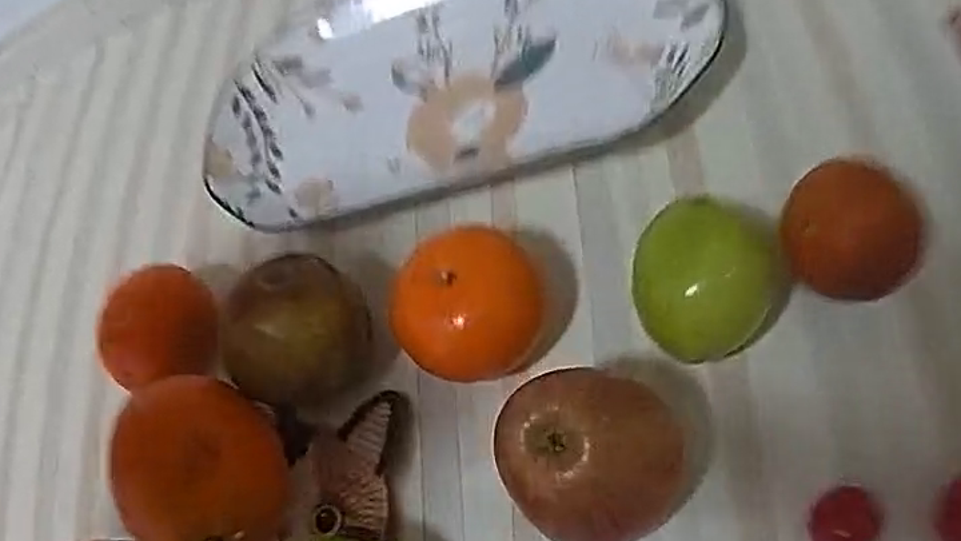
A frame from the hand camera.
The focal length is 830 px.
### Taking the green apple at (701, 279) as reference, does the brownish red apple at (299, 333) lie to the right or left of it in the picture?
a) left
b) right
a

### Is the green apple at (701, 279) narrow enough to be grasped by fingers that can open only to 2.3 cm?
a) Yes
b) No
b

